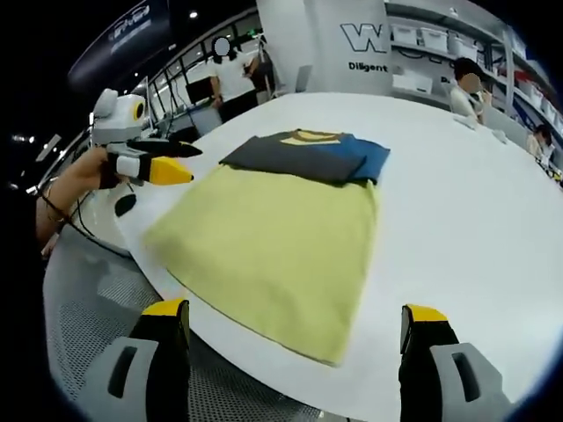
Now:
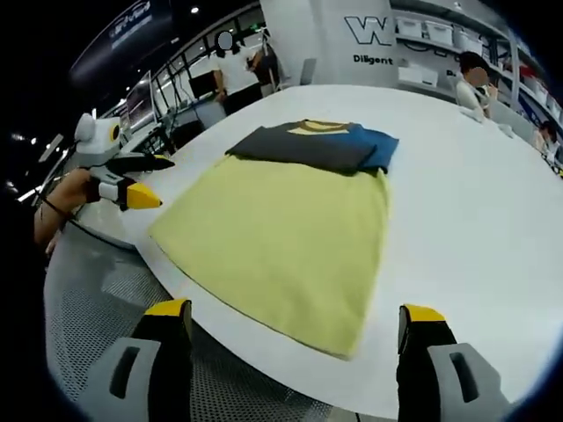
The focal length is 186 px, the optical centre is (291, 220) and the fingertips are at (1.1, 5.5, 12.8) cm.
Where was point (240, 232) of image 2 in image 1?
[232, 241]
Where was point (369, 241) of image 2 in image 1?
[356, 251]
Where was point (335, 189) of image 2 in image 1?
[325, 200]
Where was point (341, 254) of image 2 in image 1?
[329, 264]
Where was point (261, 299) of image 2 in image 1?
[251, 306]
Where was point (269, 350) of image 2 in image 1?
[259, 355]
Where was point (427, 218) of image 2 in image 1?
[416, 228]
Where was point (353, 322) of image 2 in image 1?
[340, 330]
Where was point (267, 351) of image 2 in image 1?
[257, 356]
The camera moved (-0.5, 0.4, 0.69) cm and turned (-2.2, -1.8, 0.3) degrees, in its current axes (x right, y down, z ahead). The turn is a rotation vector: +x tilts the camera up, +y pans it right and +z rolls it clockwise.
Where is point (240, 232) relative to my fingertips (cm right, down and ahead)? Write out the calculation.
Match in image 1: (232, 241)
Lens distortion: small
Without the rotation = (232, 241) rotated by (2.2, 1.8, -0.3) degrees = (239, 234)
Parallax in y = 234 - 232 = 2 px, too small to triangulate
Depth ≈ 23.3 cm
Right of the camera ≈ -6.6 cm
Down from the camera ≈ 1.6 cm
Offset = (right, down, depth) - fingertips = (-6.6, 1.6, 23.3) - (1.1, 5.5, 12.8) = (-7.7, -3.9, 10.5) cm
If I closed now, would that point be between the fingertips? no
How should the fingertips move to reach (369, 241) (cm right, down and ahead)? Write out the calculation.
Match in image 1: (356, 251)
Lens distortion: small
Without the rotation = (356, 251) rotated by (2.2, 1.8, -0.3) degrees = (362, 244)
Parallax in x = 362 - 369 = -7 px, too small to triangulate
Depth ≈ 18.8 cm
Right of the camera ≈ 8.3 cm
Down from the camera ≈ 2.3 cm
Offset = (right, down, depth) - fingertips = (8.3, 2.3, 18.8) - (1.1, 5.5, 12.8) = (7.2, -3.2, 6.0) cm
If I closed now, would that point be between the fingertips? no
